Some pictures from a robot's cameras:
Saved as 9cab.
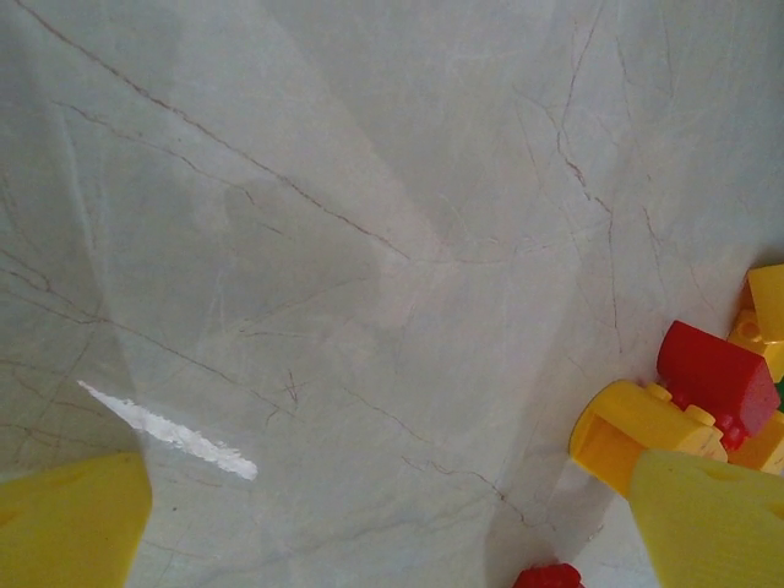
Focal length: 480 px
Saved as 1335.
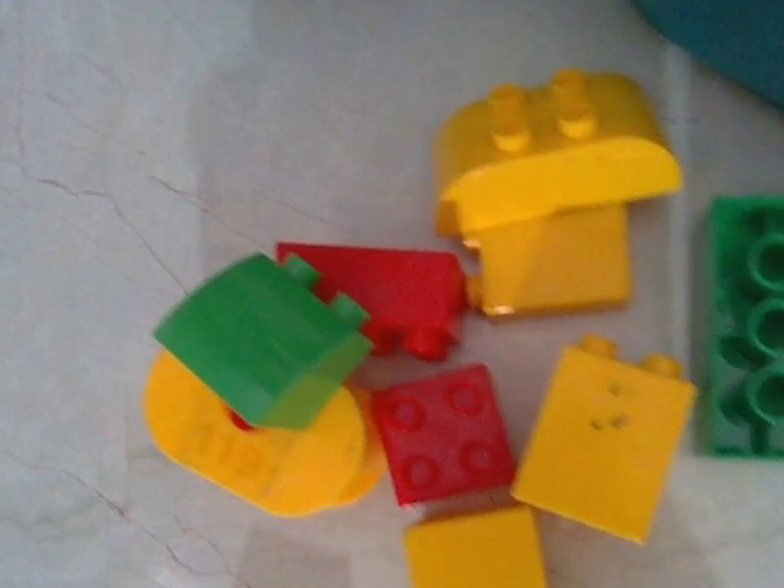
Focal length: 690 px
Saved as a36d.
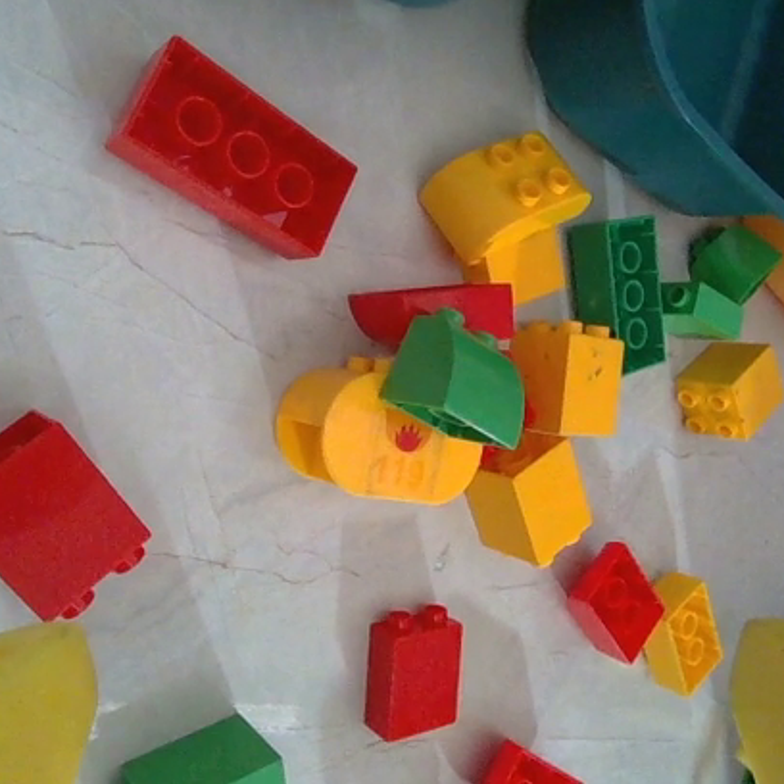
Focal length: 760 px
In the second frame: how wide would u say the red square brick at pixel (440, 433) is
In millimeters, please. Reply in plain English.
31 mm or so.
